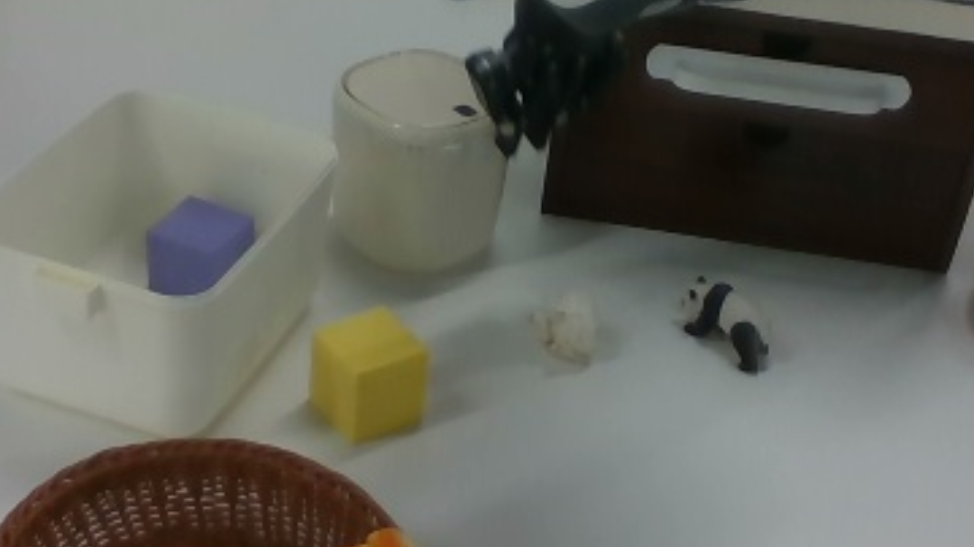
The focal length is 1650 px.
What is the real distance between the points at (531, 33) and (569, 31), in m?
0.028
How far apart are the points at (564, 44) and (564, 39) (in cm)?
0.5
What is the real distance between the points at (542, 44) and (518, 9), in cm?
3.1
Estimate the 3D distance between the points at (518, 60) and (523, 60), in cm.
0.4
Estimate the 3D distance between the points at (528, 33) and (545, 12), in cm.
2.4
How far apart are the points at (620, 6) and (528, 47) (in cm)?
22.4
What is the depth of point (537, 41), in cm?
113.0
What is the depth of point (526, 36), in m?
1.124
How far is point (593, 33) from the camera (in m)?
1.110
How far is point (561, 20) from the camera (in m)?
1.098
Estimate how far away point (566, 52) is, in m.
1.156
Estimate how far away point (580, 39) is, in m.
1.109
